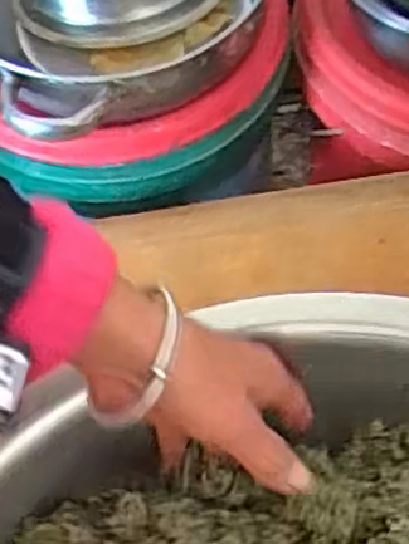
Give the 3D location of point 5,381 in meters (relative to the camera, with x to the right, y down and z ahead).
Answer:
(-0.074, 0.041, 0.308)

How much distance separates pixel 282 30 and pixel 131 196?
186mm

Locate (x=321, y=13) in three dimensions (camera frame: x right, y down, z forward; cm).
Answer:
(9.4, -20.6, 66.2)

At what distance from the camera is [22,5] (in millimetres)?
669

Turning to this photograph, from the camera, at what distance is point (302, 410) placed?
0.446m

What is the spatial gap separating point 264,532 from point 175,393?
0.386ft

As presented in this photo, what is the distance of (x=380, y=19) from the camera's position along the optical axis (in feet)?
2.004

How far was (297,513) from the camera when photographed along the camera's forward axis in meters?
0.437

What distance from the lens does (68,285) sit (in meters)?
0.335

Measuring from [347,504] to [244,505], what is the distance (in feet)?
0.191

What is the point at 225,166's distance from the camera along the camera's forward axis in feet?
2.380

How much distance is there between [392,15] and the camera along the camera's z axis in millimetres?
601

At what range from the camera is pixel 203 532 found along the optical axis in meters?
0.426

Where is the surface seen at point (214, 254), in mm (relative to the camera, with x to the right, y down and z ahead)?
(8, -13, 626)

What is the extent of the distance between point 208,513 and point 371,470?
0.324 feet

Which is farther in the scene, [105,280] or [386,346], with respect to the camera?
[386,346]

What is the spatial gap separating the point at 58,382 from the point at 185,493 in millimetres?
93

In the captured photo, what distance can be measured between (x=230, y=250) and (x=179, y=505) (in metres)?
0.243

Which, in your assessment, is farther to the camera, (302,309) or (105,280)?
(302,309)

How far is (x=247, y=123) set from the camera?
2.249 feet
